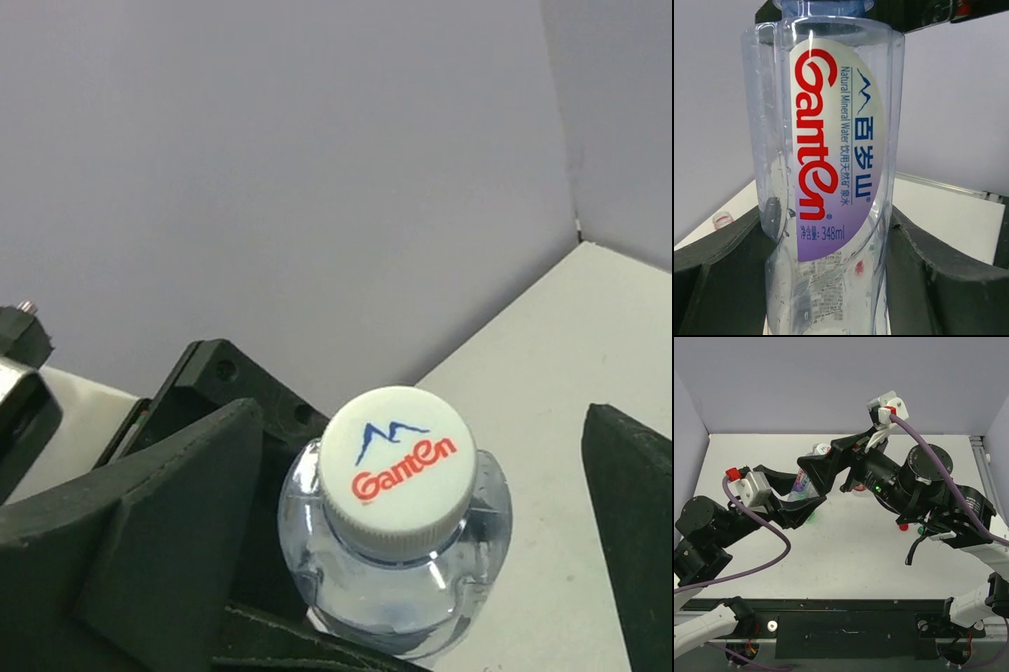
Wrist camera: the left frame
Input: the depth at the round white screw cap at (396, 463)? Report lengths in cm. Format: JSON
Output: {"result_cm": 11.9}
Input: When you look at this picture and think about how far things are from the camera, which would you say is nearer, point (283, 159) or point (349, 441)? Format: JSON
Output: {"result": "point (349, 441)"}
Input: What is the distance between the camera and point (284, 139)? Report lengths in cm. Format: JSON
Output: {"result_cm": 66.6}
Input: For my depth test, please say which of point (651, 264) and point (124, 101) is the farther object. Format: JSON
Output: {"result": "point (651, 264)"}
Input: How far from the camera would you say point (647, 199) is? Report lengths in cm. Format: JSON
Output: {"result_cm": 81.7}
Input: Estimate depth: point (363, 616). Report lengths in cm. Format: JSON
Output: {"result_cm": 13.8}
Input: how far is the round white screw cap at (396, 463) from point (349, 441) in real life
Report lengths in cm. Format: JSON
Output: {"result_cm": 1.0}
